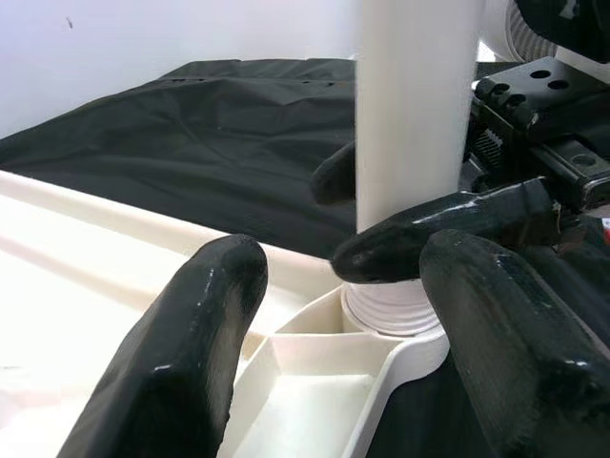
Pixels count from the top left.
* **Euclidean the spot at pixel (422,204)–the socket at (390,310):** 1.8 in
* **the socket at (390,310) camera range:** 6.0 in
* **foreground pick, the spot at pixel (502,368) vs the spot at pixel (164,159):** the spot at pixel (502,368)
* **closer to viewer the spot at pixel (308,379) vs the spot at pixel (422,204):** the spot at pixel (422,204)
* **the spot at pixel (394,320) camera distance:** 6.0 in
